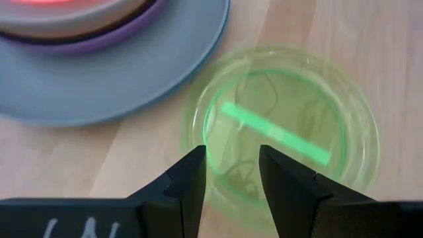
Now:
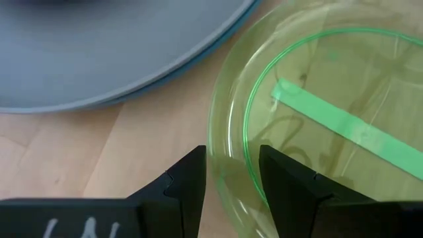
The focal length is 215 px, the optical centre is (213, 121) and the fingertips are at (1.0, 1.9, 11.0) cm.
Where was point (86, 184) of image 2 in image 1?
[92, 184]
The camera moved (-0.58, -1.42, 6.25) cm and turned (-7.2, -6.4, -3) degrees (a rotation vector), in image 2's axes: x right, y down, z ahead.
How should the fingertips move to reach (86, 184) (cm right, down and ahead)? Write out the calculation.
In image 1: (92, 184)
Lens distortion: small
With the camera's turn undone = (92, 184) rotated by (7.2, 6.4, 3) degrees = (122, 148)
Parallax in x = 122 - 86 = 36 px
Pixels from centre = 122 - 213 = -91 px
Depth = (focal length × move right - pixels from centre × move ahead) / parallax = (215 × (-0.58) - (-91) × 6.25) / 36 = (-124.7 - (-568.75)) / 36 = 444.05 / 36 = 12.3 cm
Right of the camera = (x - centre x) × depth / focal length = (86 - 213) × 12.3 / 215 = -7.3 cm
Down from the camera = (y - centre y) × depth / focal length = (184 - 121) × 12.3 / 215 = 3.6 cm
From the fingertips = (right, down, depth) - fingertips = (-7.3, 3.6, 12.3) - (1.0, 1.9, 11.0) = (-8.3, 1.7, 1.3) cm
Is that point where the fingertips would close? no
